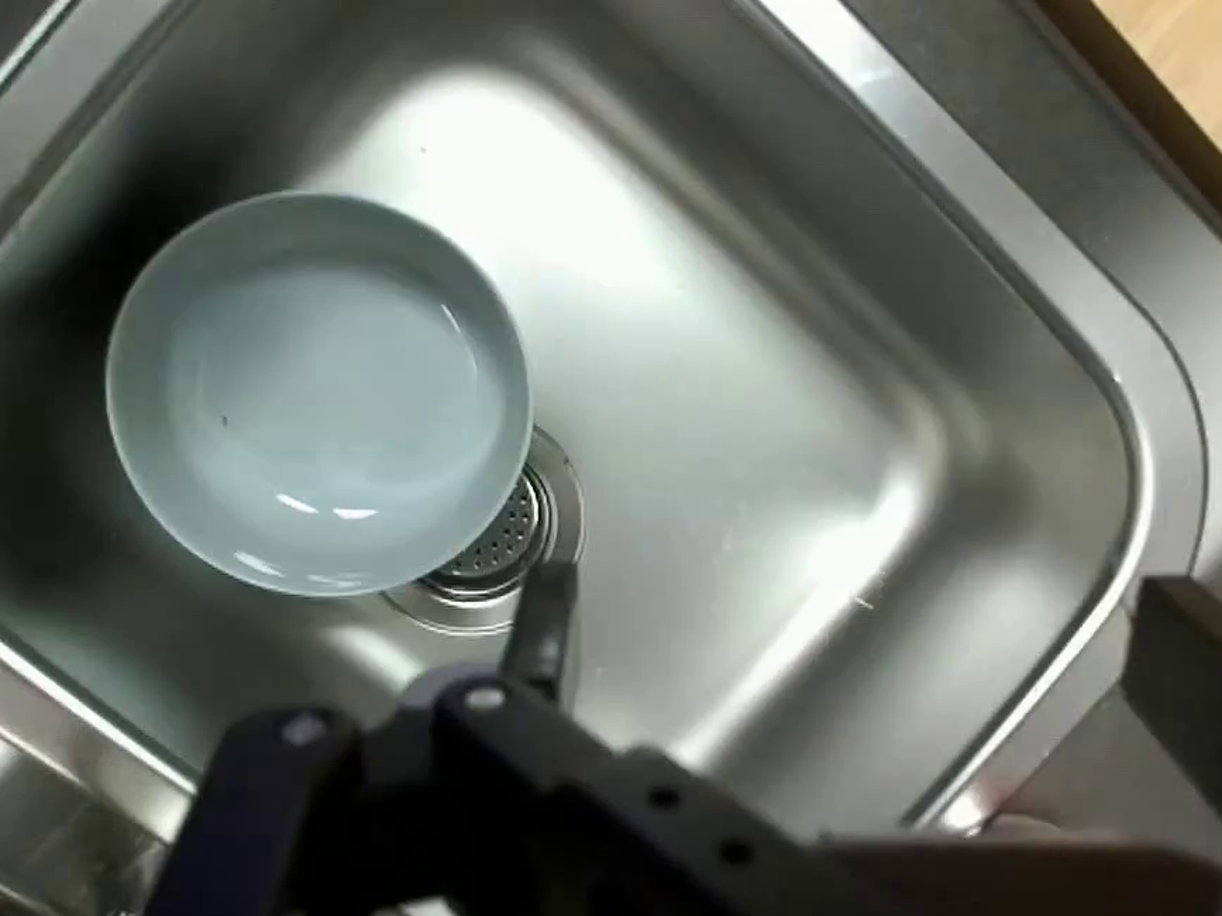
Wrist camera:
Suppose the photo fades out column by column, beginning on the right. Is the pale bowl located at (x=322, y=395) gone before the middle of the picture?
no
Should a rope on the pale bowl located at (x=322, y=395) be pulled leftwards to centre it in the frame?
no
